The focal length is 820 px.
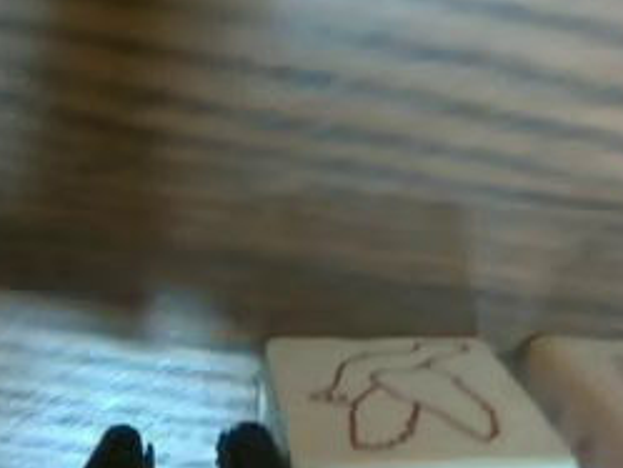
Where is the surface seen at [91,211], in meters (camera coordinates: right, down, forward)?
(-0.029, -0.003, 0.102)

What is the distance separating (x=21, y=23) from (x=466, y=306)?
69mm

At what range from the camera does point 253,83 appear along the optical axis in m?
0.10

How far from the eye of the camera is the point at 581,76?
4.22 inches

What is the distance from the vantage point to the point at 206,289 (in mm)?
109

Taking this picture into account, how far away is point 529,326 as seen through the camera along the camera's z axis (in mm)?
118

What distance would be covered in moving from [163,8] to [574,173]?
57 millimetres

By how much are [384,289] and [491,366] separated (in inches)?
0.65

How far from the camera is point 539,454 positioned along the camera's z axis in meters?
0.09

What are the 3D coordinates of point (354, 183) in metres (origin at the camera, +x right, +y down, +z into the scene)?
(0.005, -0.007, 0.107)

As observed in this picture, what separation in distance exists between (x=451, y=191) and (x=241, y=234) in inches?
1.09

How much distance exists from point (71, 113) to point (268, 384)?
0.138ft

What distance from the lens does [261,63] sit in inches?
3.93

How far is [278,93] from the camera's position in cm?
10.1

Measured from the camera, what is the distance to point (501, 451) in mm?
92

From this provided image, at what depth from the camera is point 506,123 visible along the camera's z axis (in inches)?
4.24

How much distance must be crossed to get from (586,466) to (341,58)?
0.182 feet

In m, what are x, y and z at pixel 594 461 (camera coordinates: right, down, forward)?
(0.031, 0.026, 0.100)
